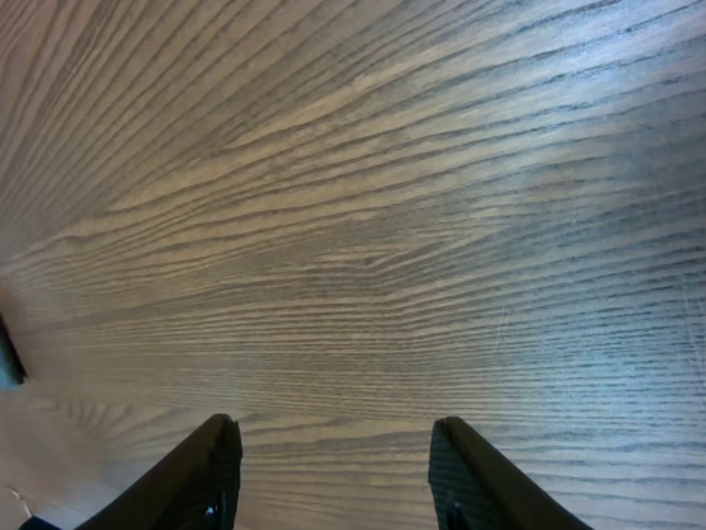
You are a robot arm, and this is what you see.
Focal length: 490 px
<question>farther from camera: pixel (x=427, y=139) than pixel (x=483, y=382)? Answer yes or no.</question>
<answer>No.</answer>
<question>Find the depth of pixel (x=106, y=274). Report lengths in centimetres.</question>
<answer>36.6 cm.</answer>
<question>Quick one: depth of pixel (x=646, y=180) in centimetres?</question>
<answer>15.5 cm.</answer>
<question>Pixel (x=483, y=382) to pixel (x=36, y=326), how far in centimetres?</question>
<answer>47.1 cm.</answer>
